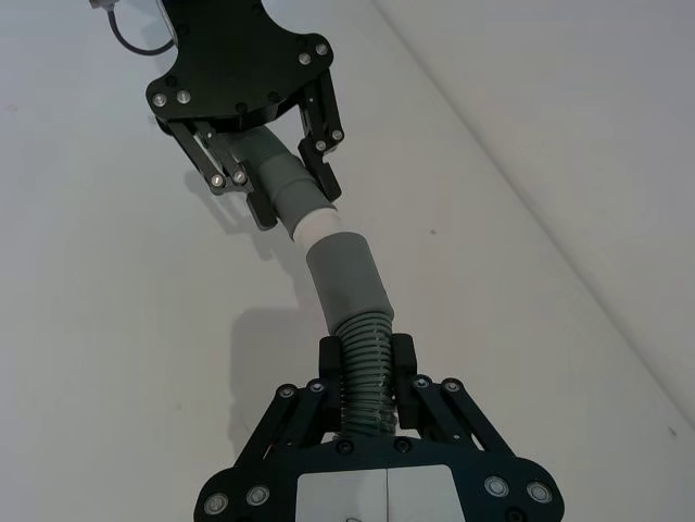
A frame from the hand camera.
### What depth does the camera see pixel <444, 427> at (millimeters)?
126 mm

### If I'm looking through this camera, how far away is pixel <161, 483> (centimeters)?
19.6 cm

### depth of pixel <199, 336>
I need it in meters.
0.237 m

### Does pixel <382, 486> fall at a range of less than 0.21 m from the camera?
yep

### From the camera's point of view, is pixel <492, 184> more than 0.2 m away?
yep

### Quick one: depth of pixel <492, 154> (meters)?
0.435 m

